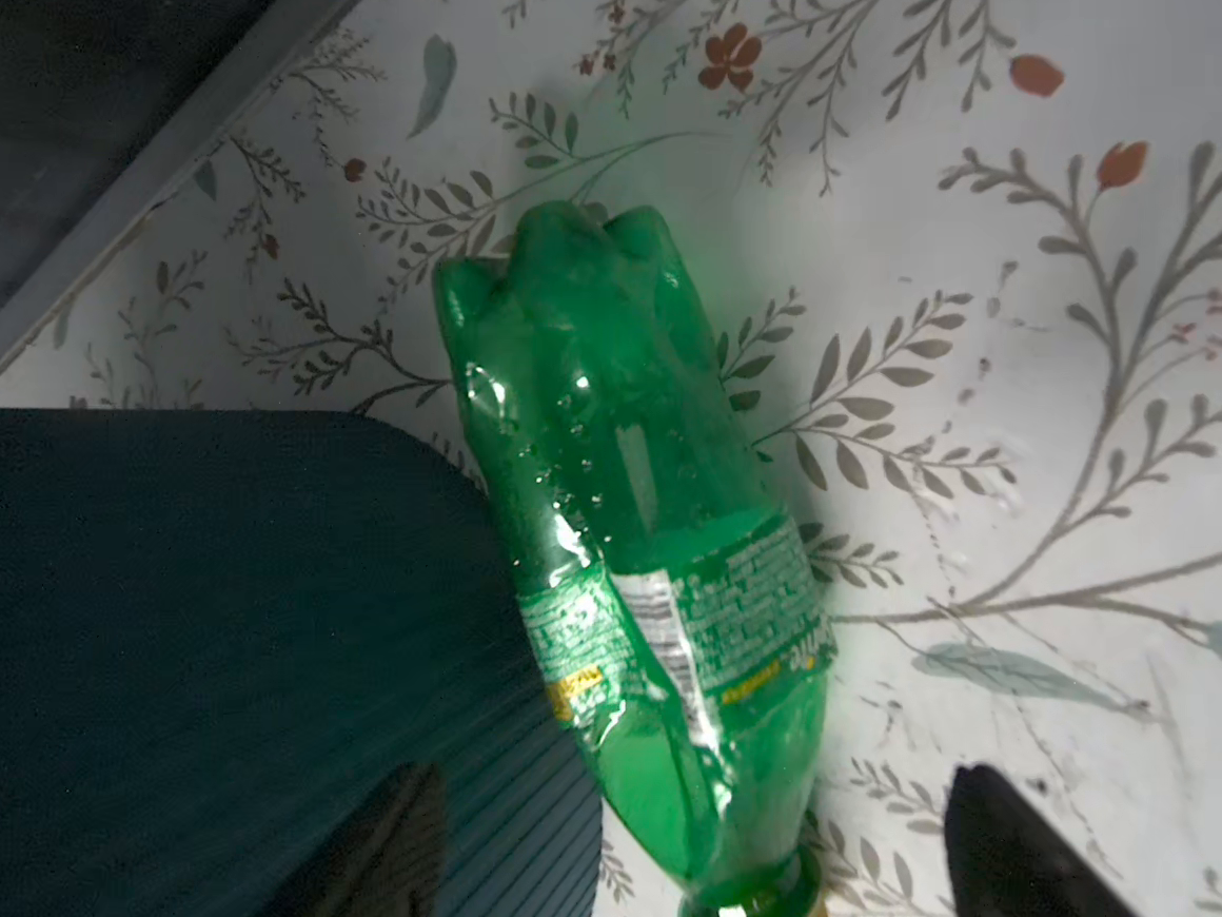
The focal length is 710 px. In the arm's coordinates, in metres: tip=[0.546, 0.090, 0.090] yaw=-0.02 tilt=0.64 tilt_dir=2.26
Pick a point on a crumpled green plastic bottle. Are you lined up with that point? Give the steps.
Crumpled green plastic bottle: pixel (636, 506)
Where the gripper would land if lowered vertically: (783, 693)
Gap right in the picture ≈ -0.025 m
Gap up in the picture ≈ 0.033 m
Picture right, in the arm's axes = (cos(yaw), sin(yaw)) = (cos(-0.02), sin(-0.02)) = (1.000, -0.020)
Picture up, in the arm's axes = (-sin(yaw), cos(yaw)) = (0.020, 1.000)
Move = gap right × picture right + gap up × picture up = -0.025 × (1.000, -0.020) + 0.033 × (0.020, 1.000) = (-0.024, 0.034) m
Target = tip + move = (0.546, 0.090) + (-0.024, 0.034) = (0.522, 0.124) m
Distance to move = √((-0.024)² + 0.034²) = 0.042 m
Lined up (within 0.02 m)? 0.042 ≥ 0.02, so no
